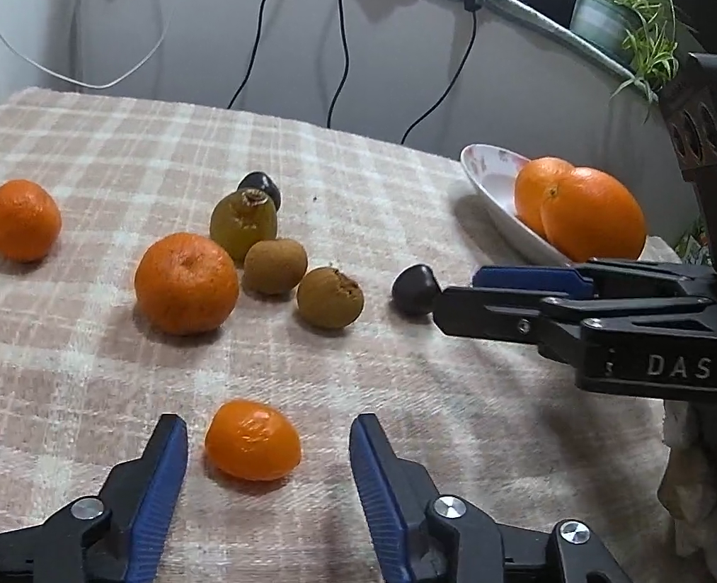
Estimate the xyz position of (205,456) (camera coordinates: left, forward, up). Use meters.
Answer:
(0.046, 0.121, -0.051)

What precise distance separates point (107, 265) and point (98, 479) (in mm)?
98

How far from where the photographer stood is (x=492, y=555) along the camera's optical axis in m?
0.066

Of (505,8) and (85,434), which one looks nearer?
(85,434)

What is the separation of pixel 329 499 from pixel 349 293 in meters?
0.081

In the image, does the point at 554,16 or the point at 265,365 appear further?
the point at 554,16

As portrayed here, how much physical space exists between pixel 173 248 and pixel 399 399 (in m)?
0.102

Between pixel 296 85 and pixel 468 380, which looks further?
pixel 296 85

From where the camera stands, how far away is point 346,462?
13.8 centimetres

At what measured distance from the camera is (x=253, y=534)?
0.108 metres

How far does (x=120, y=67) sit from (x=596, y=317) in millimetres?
542

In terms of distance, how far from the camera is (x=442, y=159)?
397 mm

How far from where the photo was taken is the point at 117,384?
12.6 centimetres

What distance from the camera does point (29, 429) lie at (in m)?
0.101

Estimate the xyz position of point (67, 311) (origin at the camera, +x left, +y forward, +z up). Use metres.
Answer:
(0.110, 0.139, -0.007)

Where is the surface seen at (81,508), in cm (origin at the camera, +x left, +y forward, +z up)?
(5.2, 6.4, -4.3)

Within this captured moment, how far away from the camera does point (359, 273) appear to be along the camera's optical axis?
0.220 m

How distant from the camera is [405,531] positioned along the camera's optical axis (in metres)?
0.074

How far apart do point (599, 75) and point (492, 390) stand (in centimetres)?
60.4

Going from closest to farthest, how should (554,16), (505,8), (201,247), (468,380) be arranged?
(201,247)
(468,380)
(505,8)
(554,16)

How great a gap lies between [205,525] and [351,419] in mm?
64

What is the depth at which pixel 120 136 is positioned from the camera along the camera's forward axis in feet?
0.819

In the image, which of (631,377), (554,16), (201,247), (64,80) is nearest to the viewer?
(631,377)
